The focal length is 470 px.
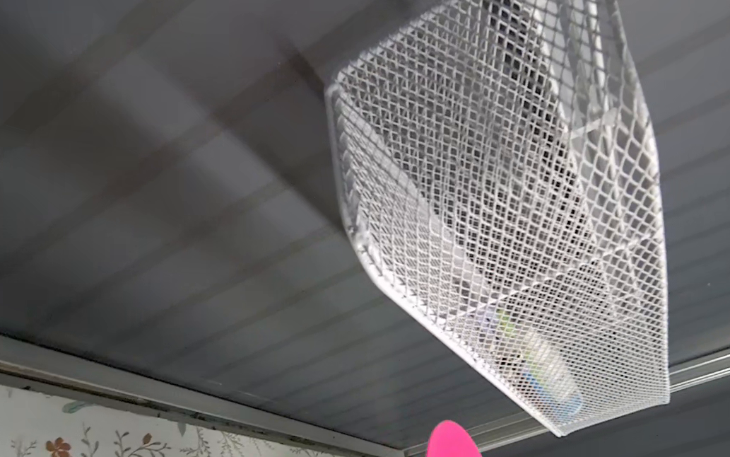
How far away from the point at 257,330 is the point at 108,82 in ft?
0.873

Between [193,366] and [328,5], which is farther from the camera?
[193,366]

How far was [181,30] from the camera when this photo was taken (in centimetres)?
24.8

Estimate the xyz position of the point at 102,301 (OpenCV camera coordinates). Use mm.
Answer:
(-213, 59, 408)

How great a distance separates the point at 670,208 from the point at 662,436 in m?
0.519

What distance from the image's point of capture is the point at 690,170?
361 millimetres

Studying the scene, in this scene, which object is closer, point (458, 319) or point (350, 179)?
point (350, 179)

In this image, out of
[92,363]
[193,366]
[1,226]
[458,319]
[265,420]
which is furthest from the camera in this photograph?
[265,420]

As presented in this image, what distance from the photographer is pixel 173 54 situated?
0.840 ft

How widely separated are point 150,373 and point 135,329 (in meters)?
0.095

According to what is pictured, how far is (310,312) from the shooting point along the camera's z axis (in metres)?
0.458

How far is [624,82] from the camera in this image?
14.8 centimetres

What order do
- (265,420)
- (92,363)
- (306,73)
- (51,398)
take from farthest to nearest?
(265,420)
(92,363)
(51,398)
(306,73)

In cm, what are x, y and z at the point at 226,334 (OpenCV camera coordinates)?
(-13.4, 10.0, 47.2)

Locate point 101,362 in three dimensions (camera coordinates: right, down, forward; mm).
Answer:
(-257, 126, 483)

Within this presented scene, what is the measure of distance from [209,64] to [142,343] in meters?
0.303

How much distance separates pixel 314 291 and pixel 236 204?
0.122m

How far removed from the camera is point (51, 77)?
259 millimetres

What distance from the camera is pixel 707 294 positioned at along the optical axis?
1.756ft

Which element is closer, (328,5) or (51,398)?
(328,5)

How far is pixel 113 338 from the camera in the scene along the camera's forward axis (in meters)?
0.453

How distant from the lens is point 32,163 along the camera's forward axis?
0.970 feet

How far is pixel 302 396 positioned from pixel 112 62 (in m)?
0.462
